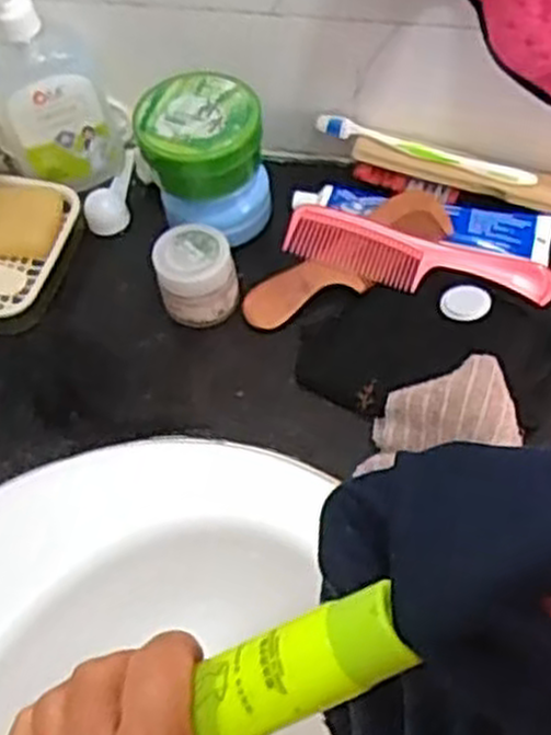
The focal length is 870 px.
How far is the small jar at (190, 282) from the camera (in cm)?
66.1
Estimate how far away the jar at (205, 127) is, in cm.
66.6
